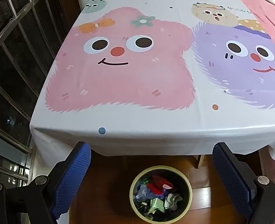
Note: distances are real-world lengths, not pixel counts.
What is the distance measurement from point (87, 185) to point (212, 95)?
33.09 inches

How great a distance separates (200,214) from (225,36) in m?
0.861

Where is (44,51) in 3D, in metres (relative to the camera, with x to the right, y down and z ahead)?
(-0.474, -0.289, 0.737)

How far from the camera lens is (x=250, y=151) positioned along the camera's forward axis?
392mm

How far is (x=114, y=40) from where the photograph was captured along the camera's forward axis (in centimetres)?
43.9

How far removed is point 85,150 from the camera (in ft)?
0.362

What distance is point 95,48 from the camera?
1.402ft

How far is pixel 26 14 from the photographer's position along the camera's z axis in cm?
52.3

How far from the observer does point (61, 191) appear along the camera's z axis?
7.4cm

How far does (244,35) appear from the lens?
1.450 feet

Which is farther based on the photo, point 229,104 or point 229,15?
point 229,15

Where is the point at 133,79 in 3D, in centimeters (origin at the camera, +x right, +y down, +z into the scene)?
(-0.8, -6.9, 36.7)

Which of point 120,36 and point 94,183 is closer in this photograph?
point 120,36

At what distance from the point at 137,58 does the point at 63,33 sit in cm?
75.7

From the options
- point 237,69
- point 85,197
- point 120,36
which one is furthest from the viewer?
point 85,197

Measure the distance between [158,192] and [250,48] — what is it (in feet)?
2.258

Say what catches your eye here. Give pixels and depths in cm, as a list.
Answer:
- table (172, 134): 30.6 cm
- bin (161, 194): 72.7 cm
- wood floor (99, 222): 78.6 cm

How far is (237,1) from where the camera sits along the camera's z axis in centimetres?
58.4
